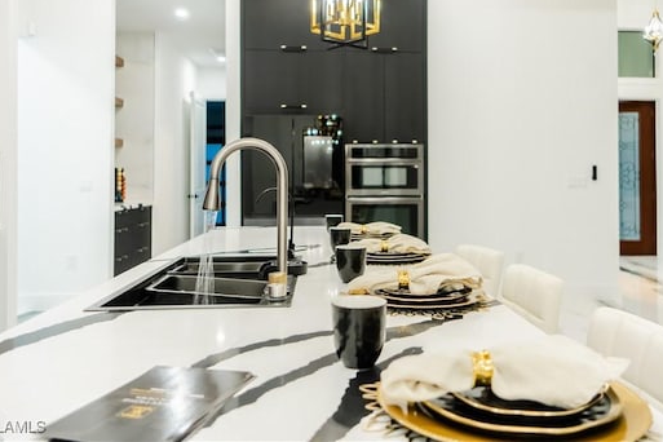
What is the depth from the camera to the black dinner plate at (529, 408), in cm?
57.3
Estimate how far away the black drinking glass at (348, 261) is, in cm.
140.1
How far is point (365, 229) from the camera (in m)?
2.314
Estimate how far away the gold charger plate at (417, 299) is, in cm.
114.4
